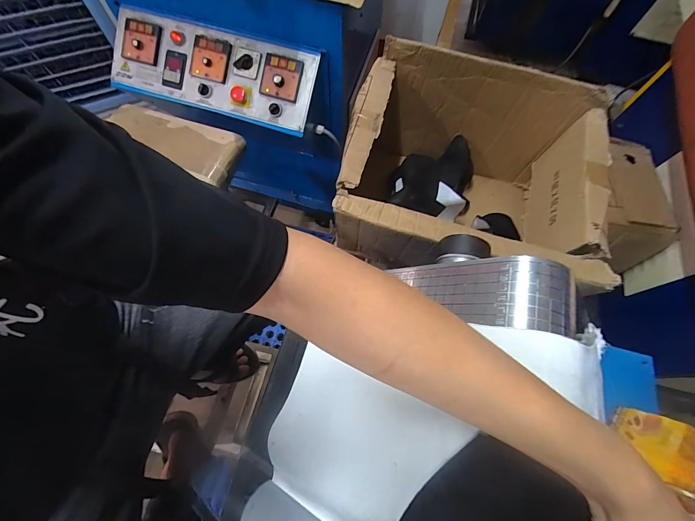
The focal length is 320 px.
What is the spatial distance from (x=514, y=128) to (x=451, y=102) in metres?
0.176

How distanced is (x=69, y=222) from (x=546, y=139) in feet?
3.124

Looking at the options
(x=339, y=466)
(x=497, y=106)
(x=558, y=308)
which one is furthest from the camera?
(x=497, y=106)

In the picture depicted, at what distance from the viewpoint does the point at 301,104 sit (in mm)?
783

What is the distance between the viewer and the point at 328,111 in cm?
96.3

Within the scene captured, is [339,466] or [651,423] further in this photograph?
[651,423]

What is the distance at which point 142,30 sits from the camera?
801 millimetres

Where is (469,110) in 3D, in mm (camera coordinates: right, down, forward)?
(302, -369, 796)

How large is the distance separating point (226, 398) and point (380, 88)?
31.85 inches

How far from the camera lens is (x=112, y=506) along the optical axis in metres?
0.382

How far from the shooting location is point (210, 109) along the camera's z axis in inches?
33.06

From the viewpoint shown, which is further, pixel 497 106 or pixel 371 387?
pixel 497 106

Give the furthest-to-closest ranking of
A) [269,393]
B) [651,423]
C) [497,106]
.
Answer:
[497,106], [651,423], [269,393]

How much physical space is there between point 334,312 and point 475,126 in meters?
0.828

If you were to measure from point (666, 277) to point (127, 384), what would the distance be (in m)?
1.483

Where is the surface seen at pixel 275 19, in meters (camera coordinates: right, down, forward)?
(-0.165, -0.552, 0.743)

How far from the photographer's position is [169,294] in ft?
0.577

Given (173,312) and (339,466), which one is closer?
(339,466)

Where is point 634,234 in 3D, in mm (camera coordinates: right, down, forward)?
(914, -82, 1018)

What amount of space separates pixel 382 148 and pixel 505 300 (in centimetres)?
76.7

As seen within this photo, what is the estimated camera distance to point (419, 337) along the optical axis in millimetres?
176

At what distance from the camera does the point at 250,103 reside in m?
0.805

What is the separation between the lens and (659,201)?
108.7cm
